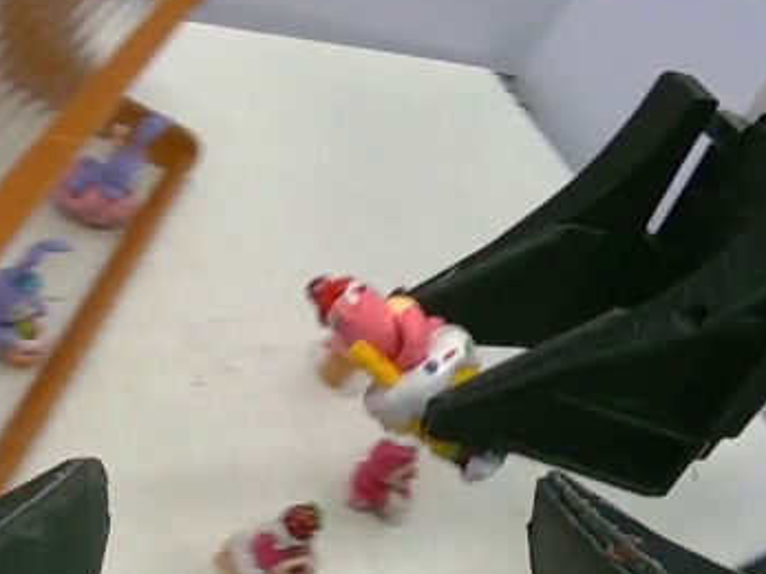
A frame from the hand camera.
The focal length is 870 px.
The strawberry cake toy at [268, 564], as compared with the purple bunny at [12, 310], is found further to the right in the image.
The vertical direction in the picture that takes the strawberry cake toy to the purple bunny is up.
